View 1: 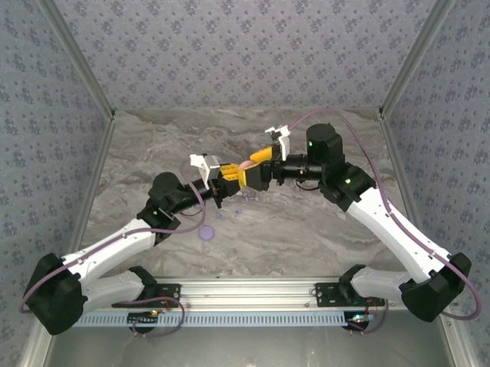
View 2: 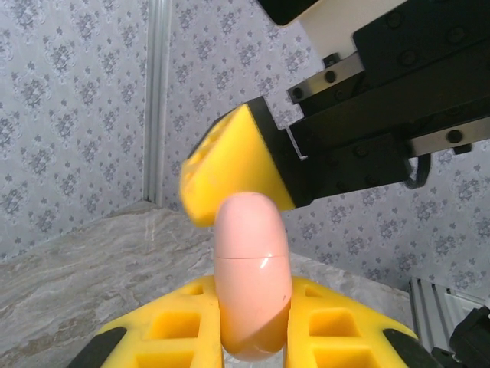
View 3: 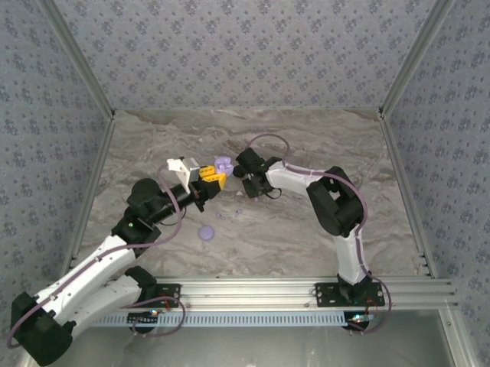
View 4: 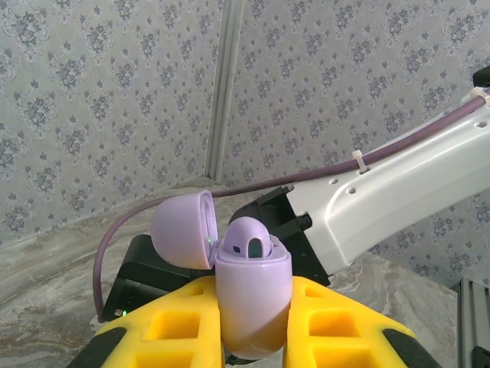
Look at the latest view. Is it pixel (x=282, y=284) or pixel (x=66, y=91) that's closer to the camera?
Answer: Pixel (x=282, y=284)
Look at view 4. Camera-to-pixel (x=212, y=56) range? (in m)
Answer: 0.826 m
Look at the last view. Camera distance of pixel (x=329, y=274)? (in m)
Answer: 0.219 m
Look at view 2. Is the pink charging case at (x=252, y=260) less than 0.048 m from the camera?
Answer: No
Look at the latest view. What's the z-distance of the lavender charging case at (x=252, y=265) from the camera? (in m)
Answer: 0.075 m
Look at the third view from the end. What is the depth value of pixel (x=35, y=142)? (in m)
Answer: 0.564 m
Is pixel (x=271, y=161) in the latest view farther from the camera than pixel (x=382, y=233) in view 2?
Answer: Yes
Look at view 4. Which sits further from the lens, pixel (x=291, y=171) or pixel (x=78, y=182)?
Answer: Pixel (x=291, y=171)
